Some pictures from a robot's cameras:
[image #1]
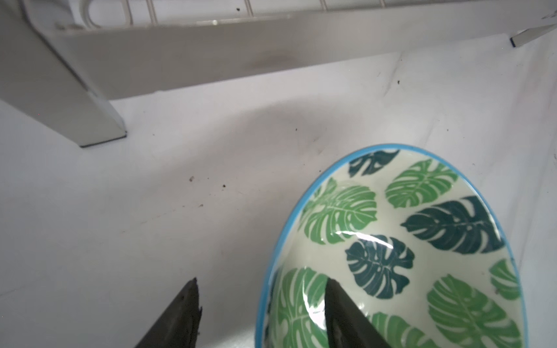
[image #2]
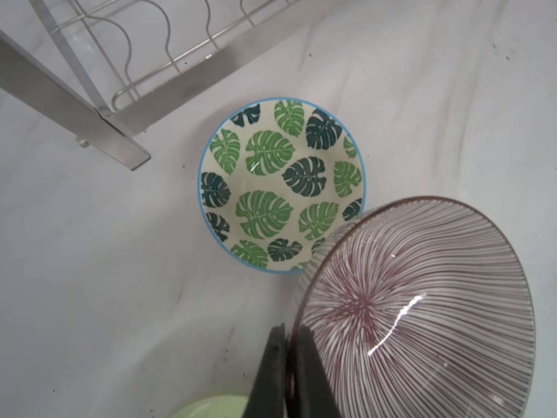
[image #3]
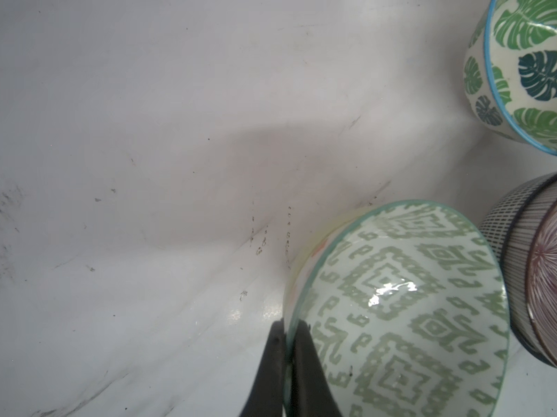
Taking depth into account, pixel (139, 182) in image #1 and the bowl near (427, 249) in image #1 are 0.155 meters apart.
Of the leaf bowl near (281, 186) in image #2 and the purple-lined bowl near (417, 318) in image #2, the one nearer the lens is the purple-lined bowl.
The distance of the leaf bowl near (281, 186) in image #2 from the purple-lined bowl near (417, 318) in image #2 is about 0.143 meters.
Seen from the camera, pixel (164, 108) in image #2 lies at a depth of 0.213 meters.
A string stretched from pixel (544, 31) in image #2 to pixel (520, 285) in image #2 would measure 0.330 meters.
